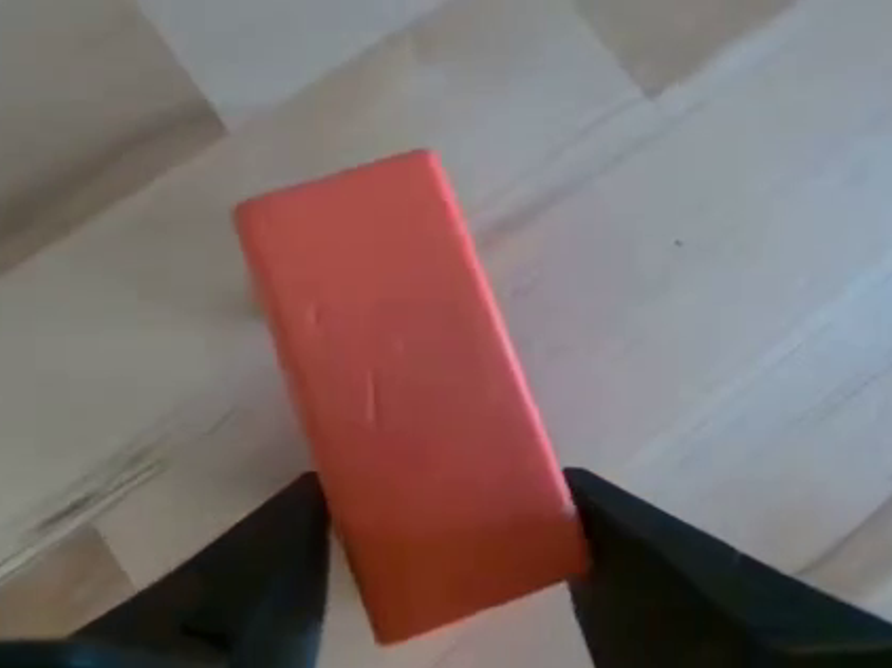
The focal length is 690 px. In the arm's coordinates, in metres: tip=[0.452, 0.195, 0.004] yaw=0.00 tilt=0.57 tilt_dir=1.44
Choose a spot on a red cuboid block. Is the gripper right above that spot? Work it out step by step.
Red cuboid block: at (406, 379)
Where the gripper would land: (451, 496)
Gap right in the picture ~ -0.009 m
Gap up in the picture ~ 0.014 m
Picture right, in the arm's axes = (cos(yaw), sin(yaw)) = (cos(0.00), sin(0.00)) = (1.000, 0.000)
Picture up, in the arm's axes = (-sin(yaw), cos(yaw)) = (0.000, 1.000)
Move = gap right * picture right + gap up * picture up = -0.009 * (1.000, 0.000) + 0.014 * (0.000, 1.000) = (-0.009, 0.014) m
Target = tip + move = (0.452, 0.195) + (-0.009, 0.014) = (0.443, 0.209) m
Length of the move = sqrt((-0.009)**2 + 0.014**2) = 0.017 m
Lined up (within 0.02 m)? 0.017 < 0.02, so yes
